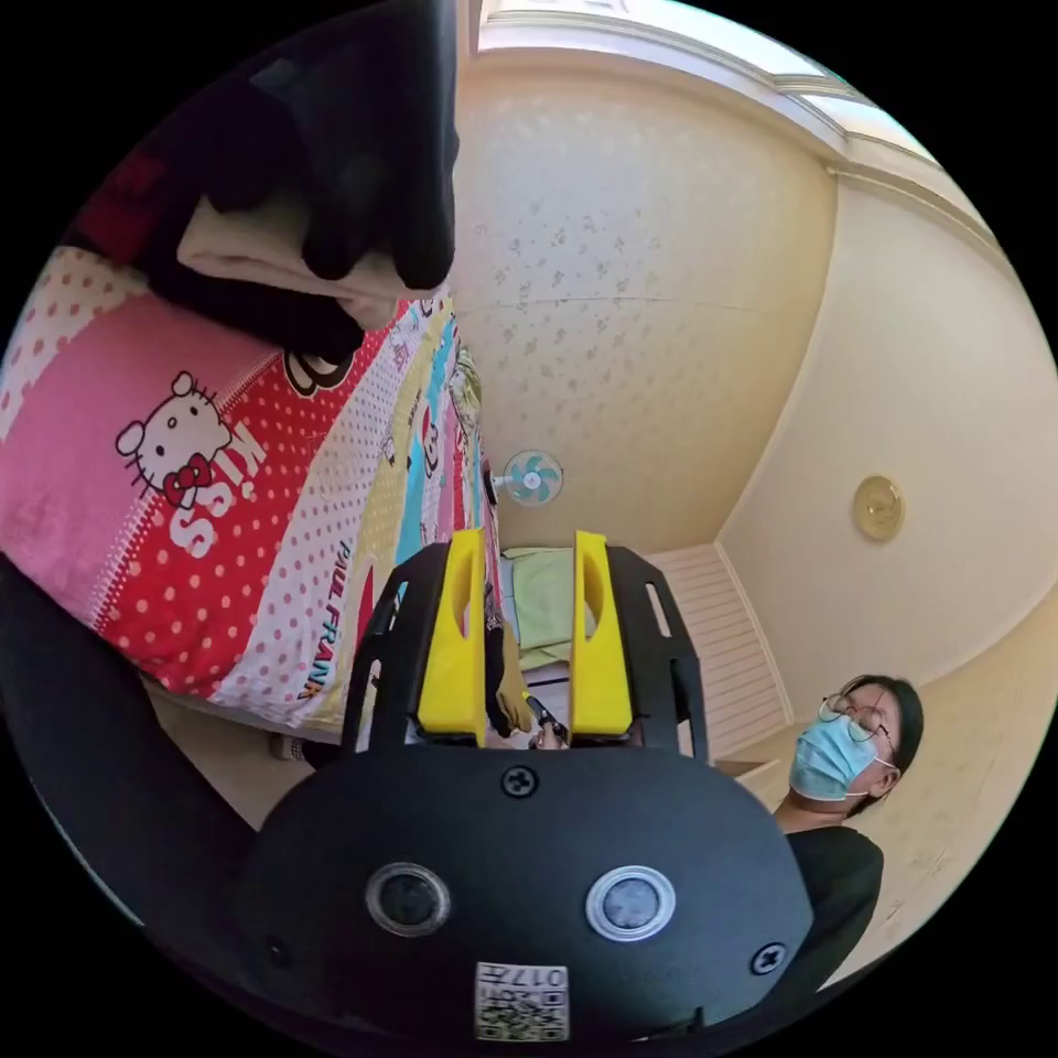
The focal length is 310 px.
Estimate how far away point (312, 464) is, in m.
0.319
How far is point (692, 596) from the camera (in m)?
3.300
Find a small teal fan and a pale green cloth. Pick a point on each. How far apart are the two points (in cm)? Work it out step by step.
Small teal fan: pixel (531, 476), depth: about 207.0 cm
Pale green cloth: pixel (544, 600), depth: about 286.3 cm
Gap across the image: about 98.8 cm
Depth gap = 286.3 - 207.0 = 79.3 cm
Distance = sqrt(gap across the image^2 + depth gap^2) = sqrt(98.8^2 + 79.3^2) = 126.7 cm
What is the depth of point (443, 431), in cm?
107.0
